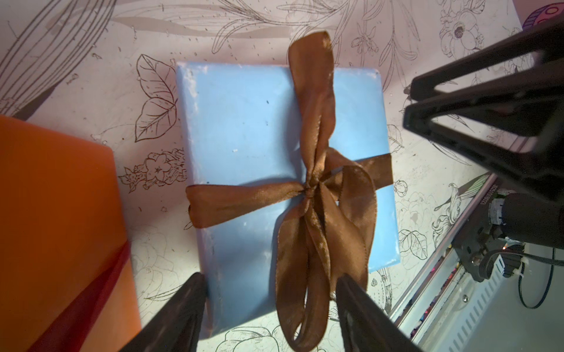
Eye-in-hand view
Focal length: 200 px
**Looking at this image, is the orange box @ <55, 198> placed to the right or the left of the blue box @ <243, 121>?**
left

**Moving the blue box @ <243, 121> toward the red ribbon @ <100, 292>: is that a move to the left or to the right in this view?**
left

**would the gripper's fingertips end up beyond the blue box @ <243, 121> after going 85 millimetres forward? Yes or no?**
yes

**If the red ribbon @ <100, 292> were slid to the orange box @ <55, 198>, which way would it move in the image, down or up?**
up

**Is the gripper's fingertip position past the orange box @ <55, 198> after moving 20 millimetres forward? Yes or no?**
yes

